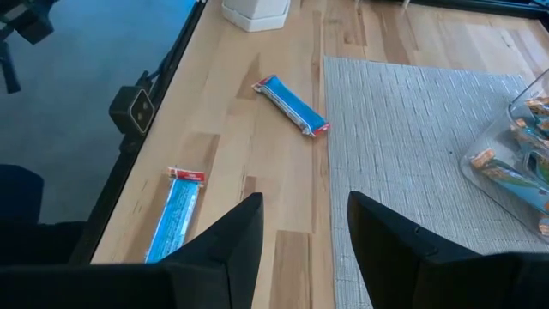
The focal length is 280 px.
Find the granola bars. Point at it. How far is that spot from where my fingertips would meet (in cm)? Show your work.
Where the fingertips would meet: pixel (306, 202), depth ≈ 10.9 cm
Granola bars: pixel (290, 105), depth ≈ 38.5 cm
Forward = object depth - fingertip depth = 38.5 - 10.9 = 27.6 cm
Right of the fingertips ≈ 0.4 cm
Down from the fingertips ≈ -8.7 cm
Straight-line distance = √(forward² + right² + down²) = √(27.6² + 0.4² + (-8.7)²) = 28.9 cm
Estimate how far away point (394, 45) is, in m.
0.512
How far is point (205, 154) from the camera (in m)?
0.354
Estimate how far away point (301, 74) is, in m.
0.449
